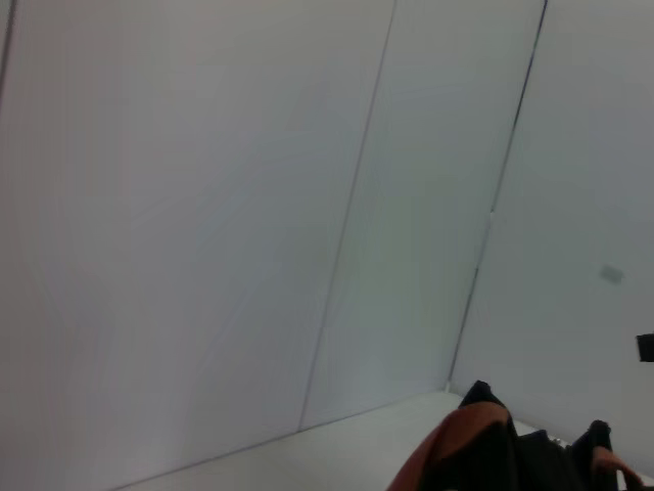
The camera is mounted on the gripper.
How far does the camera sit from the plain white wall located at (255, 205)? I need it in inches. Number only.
23

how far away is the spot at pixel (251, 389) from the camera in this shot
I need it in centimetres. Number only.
66

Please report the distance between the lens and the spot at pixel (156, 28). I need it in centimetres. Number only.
46

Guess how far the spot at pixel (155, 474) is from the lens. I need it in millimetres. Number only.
580

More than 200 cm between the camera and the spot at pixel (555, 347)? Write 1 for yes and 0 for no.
0

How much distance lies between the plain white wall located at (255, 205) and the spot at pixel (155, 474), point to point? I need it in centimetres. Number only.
27

